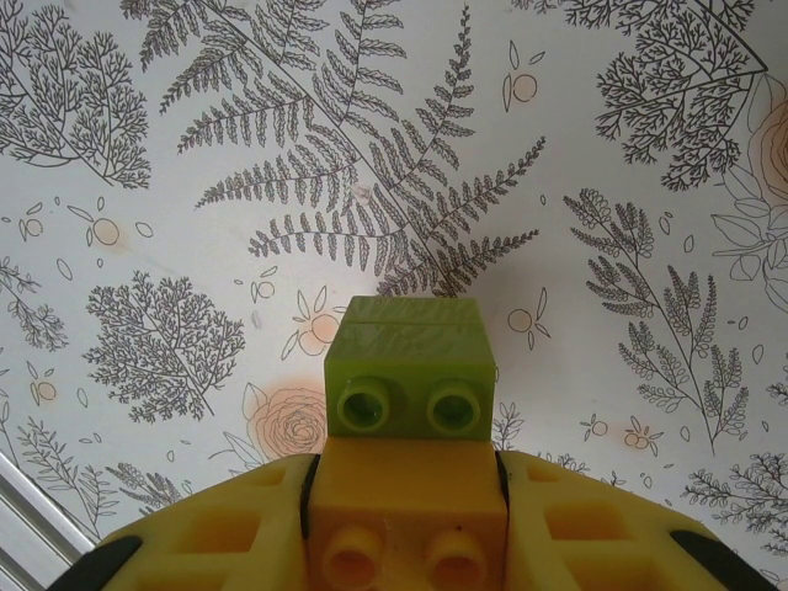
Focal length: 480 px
Planning a pinch grasp on the lime brick at (410, 369): how wide is it, in metres? Tell me briefly.
Around 0.031 meters, I'd say.
Give me the range from the camera to the flowery table at (186, 184). Measure in metres. Tell me briefly.
0.156 meters from the camera.
depth of the orange brick at (404, 511)
Measure in metres. Answer in a sentence.
The camera is 0.076 meters from the orange brick at (404, 511).
Depth of the lime brick at (410, 369) from the viewer, in metres? Answer in a sentence.
It's 0.090 meters away.
